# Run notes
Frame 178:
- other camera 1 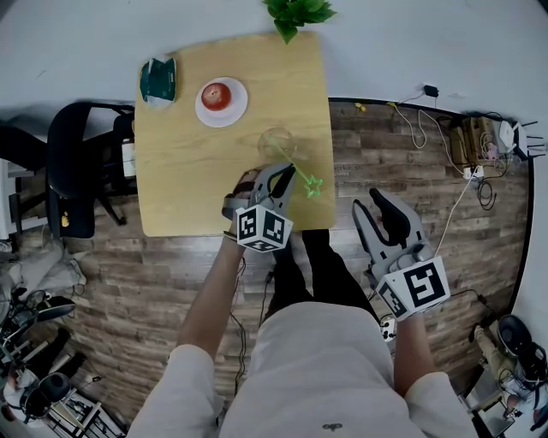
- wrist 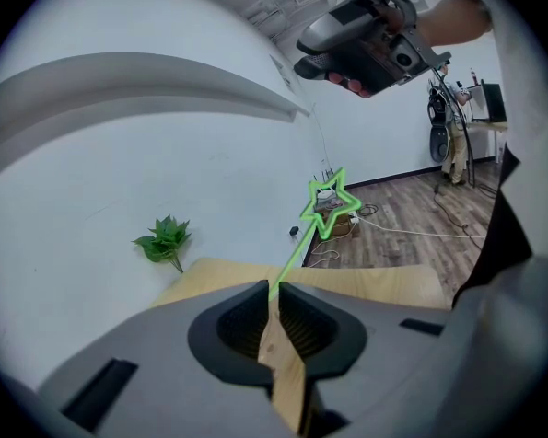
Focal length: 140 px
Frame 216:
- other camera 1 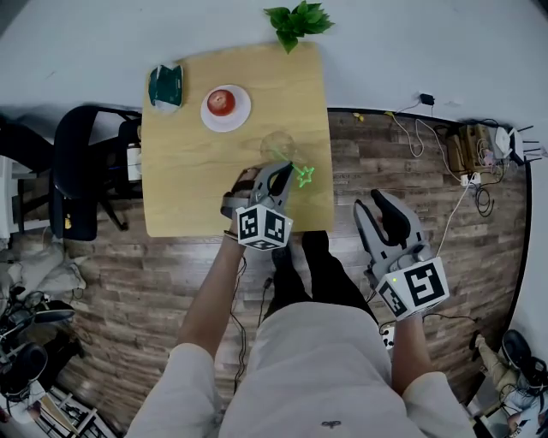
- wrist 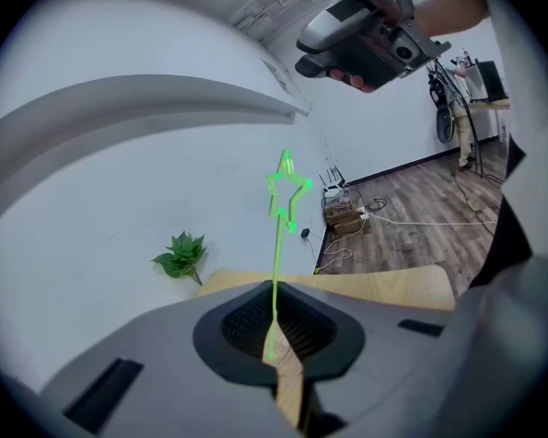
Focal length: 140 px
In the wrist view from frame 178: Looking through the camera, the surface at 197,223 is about 0.499 metres away.
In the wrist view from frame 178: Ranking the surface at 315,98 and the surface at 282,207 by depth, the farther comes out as the surface at 315,98.
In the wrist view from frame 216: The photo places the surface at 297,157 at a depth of 1.413 metres.
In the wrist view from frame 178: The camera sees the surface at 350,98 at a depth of 1.646 metres.
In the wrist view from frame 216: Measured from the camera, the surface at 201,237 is 0.467 metres away.
